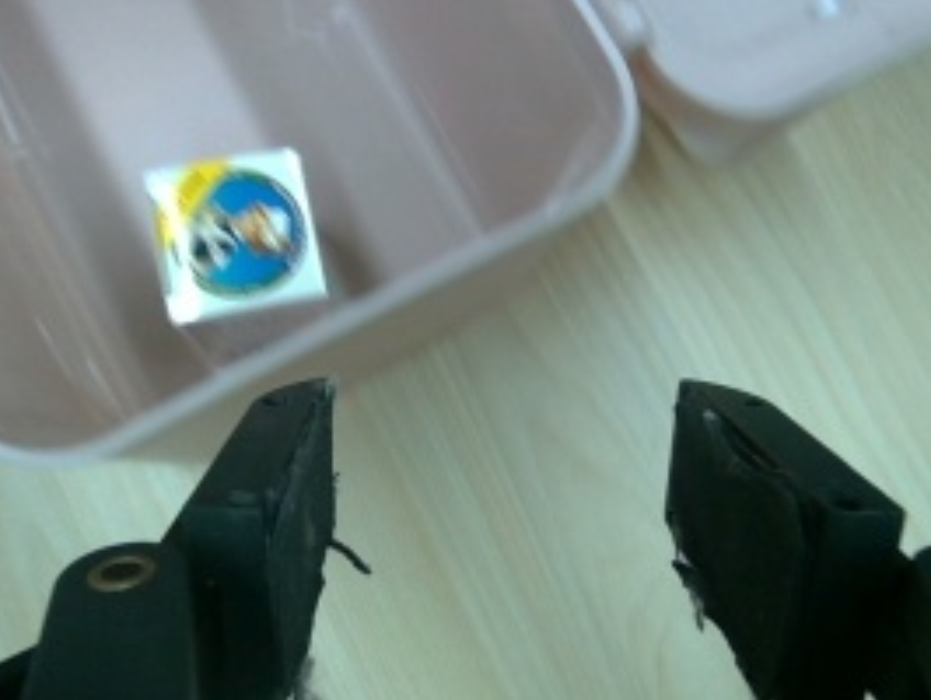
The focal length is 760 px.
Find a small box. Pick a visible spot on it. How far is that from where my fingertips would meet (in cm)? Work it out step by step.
Where the fingertips would meet: at (496, 435), depth ≈ 11.2 cm
Small box: at (232, 225), depth ≈ 23.8 cm
Ahead = object depth − fingertip depth = 23.8 − 11.2 = 12.6 cm
Right of the fingertips ≈ -7.2 cm
Down from the fingertips ≈ -5.8 cm
Distance = √(ahead² + right² + down²) = √(12.6² + (-7.2)² + (-5.8)²) = 15.6 cm
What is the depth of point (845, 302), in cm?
30.0
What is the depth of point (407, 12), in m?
0.277
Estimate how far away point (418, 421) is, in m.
0.277
